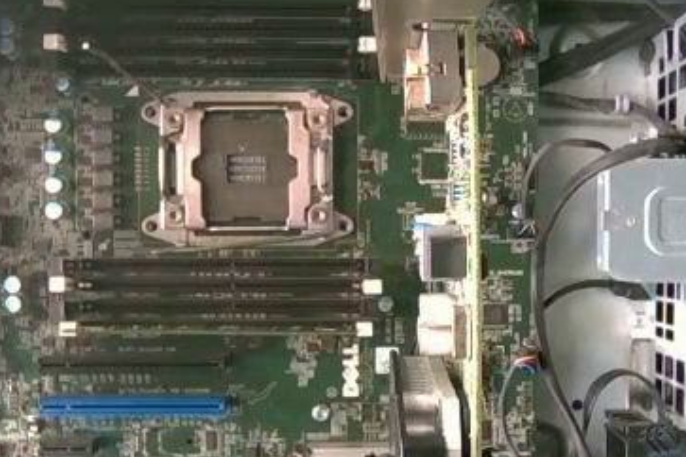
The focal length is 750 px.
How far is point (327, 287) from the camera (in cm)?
36.4
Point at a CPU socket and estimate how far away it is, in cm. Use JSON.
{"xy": [244, 155], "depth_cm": 36.3}
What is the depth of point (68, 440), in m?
0.36
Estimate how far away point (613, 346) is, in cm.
39.0
